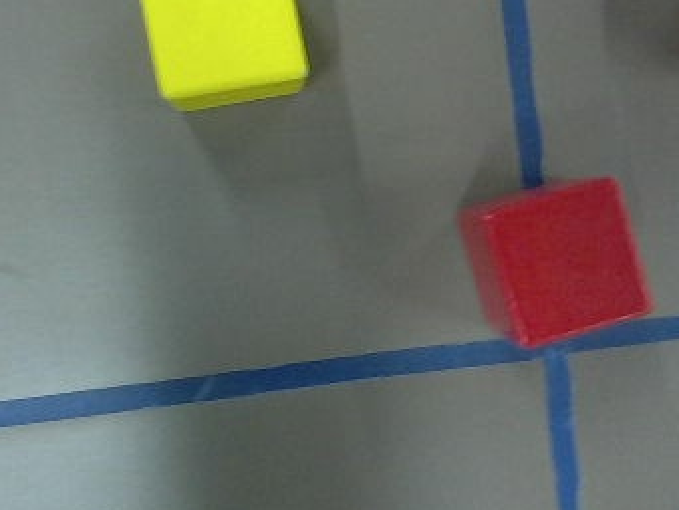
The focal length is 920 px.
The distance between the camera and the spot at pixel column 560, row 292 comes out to 314 mm.
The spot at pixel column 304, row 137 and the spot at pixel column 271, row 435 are 116 mm apart.
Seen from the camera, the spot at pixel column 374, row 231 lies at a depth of 358 mm.
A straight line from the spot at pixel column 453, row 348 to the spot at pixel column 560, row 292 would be 63 mm long.
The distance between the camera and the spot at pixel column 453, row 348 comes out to 364 mm.
